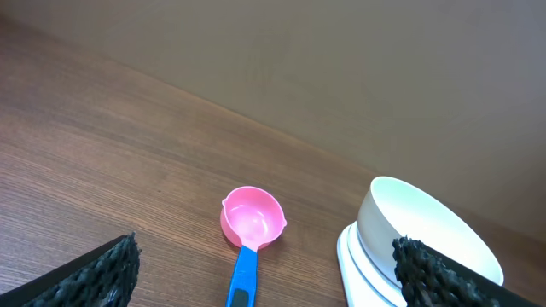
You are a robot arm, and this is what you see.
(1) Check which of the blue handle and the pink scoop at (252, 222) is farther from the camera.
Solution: The pink scoop
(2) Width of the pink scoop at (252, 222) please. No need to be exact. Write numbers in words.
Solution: Seven centimetres
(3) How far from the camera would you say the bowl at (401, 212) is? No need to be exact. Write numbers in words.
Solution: Forty-one centimetres
